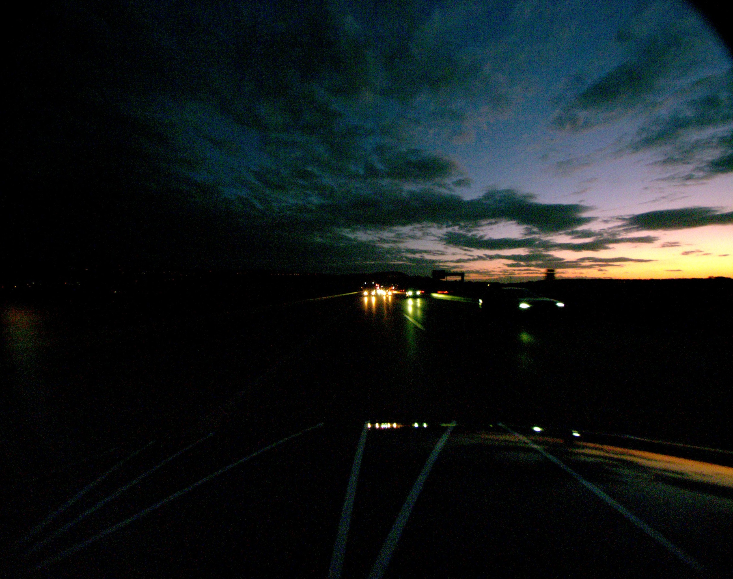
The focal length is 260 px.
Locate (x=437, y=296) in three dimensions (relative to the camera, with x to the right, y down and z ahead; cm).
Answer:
(1053, 60, 3884)

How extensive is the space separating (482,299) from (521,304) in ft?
6.75

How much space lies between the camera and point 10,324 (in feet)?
63.5

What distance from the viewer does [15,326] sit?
63.4 ft

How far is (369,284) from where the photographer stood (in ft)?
215

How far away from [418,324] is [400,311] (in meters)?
6.88

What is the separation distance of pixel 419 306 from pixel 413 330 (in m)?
13.5

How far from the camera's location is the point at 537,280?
4480cm

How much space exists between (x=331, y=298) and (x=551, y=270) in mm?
37462

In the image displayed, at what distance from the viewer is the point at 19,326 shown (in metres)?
19.3

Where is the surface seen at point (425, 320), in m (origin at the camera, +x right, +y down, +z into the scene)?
(2.91, 1.41, 12.98)

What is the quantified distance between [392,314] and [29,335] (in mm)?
22892

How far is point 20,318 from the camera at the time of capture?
21.0 meters

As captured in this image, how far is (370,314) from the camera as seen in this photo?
55.3ft

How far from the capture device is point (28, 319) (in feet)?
67.7

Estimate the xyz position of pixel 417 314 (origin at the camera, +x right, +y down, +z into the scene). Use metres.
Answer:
(3.10, 1.37, 16.07)

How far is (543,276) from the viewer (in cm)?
4429
